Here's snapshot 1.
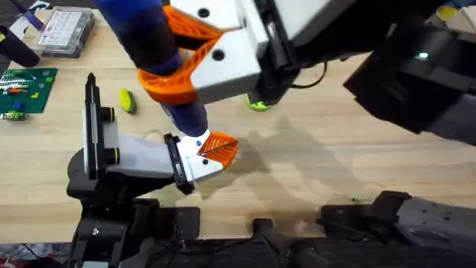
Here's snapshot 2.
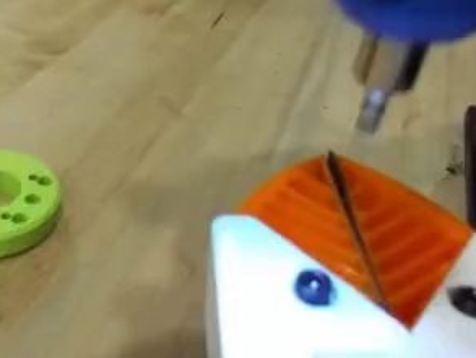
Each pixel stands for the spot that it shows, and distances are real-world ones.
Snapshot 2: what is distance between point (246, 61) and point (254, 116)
Looks like 10.6 centimeters.
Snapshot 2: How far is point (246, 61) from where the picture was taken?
Depth: 61.8 centimeters.
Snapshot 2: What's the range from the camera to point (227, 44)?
I'd say 64.2 centimeters.
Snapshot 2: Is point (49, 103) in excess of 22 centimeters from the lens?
Yep
